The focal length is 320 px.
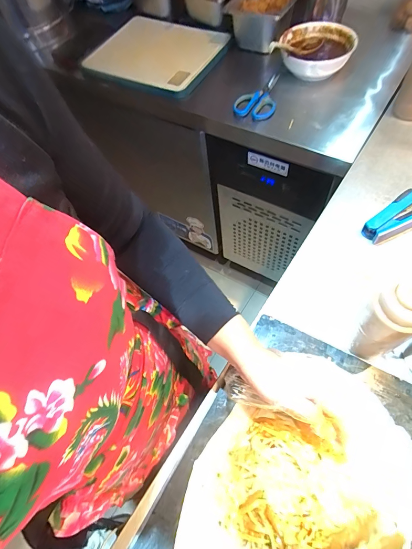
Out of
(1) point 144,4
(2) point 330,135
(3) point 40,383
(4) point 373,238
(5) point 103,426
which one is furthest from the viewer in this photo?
(1) point 144,4

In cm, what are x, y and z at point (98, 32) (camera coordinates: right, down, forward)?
(-35.5, -79.8, 109.9)

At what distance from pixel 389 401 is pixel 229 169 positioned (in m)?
0.682

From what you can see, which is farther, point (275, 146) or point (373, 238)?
point (275, 146)

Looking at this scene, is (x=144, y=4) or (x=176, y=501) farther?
(x=144, y=4)

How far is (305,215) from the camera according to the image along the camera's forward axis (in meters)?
0.881

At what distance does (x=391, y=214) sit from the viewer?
568 millimetres

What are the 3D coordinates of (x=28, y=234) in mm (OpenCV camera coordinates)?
(-101, -22, 182)

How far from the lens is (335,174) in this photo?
2.344 feet

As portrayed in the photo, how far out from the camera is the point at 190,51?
93.4cm

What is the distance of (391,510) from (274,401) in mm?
186

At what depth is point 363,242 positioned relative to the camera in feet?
1.981

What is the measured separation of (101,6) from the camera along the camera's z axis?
1.053 meters

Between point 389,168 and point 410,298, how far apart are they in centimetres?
42.7

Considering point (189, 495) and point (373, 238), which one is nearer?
point (189, 495)

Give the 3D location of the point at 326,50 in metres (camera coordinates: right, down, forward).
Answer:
(0.293, -0.542, 0.810)

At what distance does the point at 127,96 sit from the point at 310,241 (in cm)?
66.8

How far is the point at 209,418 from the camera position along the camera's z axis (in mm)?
434

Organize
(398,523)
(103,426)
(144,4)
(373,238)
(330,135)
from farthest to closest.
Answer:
(144,4) → (330,135) → (373,238) → (398,523) → (103,426)

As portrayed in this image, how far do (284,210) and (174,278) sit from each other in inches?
24.43

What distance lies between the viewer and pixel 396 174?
2.135ft

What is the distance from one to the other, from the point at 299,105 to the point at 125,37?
667 mm

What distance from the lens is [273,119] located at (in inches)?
29.89
